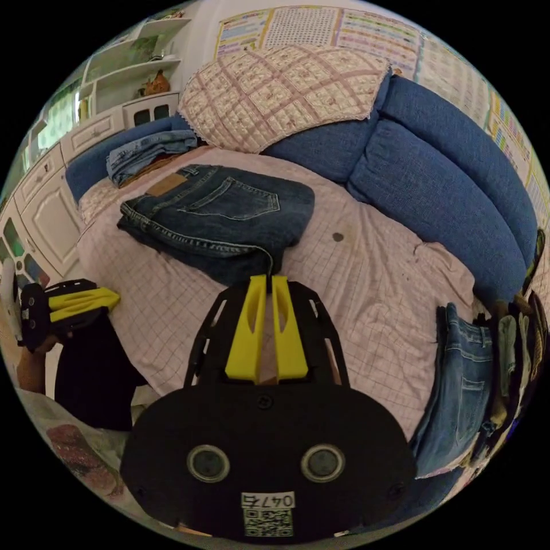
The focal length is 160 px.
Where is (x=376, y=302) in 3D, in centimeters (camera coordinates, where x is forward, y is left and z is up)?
(33.2, -23.7, -5.4)

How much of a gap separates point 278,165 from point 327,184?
231 millimetres

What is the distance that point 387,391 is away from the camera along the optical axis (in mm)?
232

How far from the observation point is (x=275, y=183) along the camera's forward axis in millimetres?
476

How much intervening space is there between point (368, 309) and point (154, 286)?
1.532 feet

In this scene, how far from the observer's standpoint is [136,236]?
32.3cm

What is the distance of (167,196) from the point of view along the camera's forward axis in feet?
1.174

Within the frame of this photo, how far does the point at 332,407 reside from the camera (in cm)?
4.3

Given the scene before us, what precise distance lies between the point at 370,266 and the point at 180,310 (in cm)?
46.3

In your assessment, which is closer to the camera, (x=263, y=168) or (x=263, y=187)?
(x=263, y=187)

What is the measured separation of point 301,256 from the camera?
1.239 feet

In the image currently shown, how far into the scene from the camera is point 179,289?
289 millimetres

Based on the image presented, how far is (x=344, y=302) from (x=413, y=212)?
531 millimetres

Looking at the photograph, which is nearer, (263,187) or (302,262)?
(302,262)

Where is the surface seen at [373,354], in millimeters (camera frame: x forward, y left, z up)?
(271, -200, -154)

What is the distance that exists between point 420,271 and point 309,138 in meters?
0.686

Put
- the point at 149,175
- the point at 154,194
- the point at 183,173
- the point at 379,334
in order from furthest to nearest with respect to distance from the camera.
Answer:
the point at 149,175 > the point at 183,173 > the point at 154,194 > the point at 379,334

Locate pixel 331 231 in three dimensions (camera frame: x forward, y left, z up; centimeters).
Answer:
(44.4, -16.3, 14.0)

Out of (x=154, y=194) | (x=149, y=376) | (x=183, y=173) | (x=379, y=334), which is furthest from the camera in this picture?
(x=183, y=173)

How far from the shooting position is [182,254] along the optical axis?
300 mm

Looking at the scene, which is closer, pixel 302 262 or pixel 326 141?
pixel 302 262

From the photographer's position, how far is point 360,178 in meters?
0.544

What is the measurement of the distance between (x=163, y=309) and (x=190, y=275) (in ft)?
0.294
